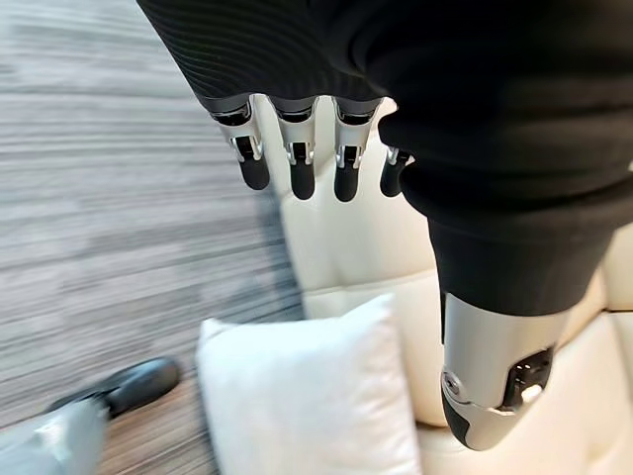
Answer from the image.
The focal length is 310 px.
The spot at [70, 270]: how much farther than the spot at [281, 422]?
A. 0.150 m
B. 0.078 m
B. 0.078 m
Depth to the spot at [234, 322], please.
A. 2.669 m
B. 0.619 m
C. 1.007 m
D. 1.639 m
B. 0.619 m
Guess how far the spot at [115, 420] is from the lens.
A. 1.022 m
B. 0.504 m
B. 0.504 m
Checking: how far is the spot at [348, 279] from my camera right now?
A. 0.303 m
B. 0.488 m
B. 0.488 m
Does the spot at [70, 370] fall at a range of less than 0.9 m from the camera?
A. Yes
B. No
A. Yes
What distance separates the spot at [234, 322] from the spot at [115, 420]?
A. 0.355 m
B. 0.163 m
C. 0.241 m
C. 0.241 m
